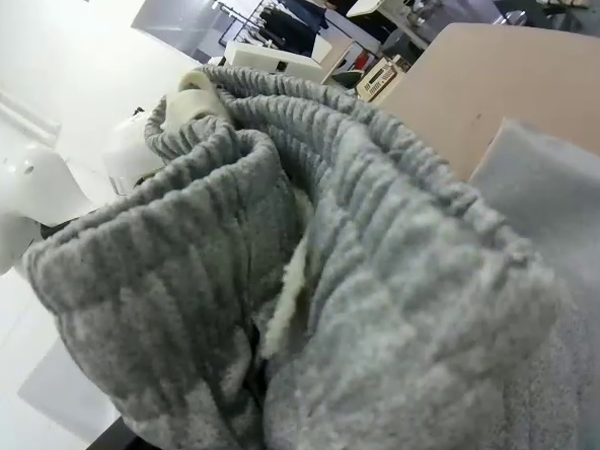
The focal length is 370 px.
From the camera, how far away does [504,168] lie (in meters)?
0.334

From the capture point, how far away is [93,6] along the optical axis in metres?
3.031

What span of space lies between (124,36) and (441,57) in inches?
152.40

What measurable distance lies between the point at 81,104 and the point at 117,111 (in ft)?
1.522

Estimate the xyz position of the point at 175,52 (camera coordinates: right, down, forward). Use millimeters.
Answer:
(-1321, -1872, 3513)

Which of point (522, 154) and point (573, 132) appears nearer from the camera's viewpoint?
point (573, 132)

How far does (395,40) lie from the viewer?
2.495 meters

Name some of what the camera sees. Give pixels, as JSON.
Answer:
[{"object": "white drawstring", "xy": [289, 296]}]

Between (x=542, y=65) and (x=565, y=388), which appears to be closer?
(x=565, y=388)

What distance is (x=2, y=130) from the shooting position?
3.189 metres

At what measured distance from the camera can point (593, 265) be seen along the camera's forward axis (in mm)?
204

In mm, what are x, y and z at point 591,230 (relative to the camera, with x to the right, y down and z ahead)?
(222, 2, 218)

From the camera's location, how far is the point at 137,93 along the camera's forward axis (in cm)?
366.6

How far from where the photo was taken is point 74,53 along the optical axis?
3261 mm

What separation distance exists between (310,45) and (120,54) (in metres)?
2.089

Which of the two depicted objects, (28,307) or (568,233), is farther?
(28,307)

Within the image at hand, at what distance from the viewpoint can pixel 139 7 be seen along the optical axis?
10.355ft

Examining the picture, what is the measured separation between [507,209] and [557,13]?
1.900 m
